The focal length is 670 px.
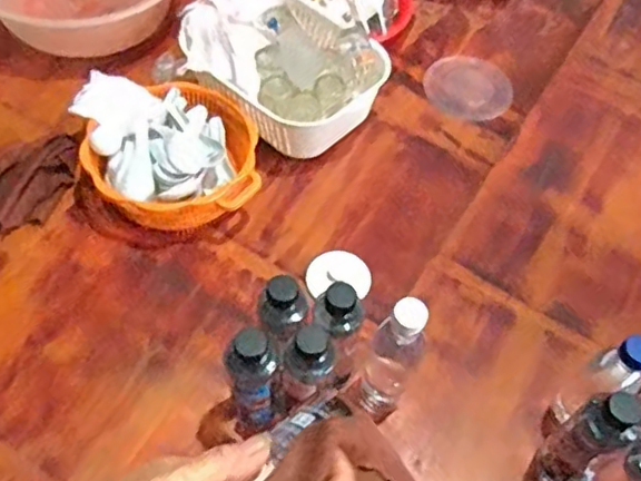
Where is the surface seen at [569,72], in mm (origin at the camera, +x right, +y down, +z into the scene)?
(419, -282, 1110)

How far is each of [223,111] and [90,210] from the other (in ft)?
0.746

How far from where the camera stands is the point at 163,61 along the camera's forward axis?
1017 mm

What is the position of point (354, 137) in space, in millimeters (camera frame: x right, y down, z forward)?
(52, -156, 1018)

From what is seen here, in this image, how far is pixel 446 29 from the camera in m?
1.182

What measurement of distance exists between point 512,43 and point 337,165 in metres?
0.428

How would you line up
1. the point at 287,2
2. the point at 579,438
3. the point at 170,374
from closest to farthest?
the point at 579,438 → the point at 170,374 → the point at 287,2

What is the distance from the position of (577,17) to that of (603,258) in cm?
55.9

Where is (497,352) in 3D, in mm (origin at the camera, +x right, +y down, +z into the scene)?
(217, 137, 810)

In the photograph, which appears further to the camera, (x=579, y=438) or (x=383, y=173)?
(x=383, y=173)

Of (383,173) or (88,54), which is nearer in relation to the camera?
(383,173)

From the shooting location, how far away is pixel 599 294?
0.853m

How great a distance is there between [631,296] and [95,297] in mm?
688

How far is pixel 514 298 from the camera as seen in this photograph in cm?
84.2

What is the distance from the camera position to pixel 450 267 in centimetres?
87.4

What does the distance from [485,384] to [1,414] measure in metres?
0.552

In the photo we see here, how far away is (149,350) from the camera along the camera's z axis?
0.822 metres

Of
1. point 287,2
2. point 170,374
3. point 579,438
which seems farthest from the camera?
point 287,2

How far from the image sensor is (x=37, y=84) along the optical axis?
1070mm

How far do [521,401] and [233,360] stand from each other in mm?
348

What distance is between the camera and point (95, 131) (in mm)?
893

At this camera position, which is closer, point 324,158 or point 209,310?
point 209,310

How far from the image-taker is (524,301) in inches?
33.05
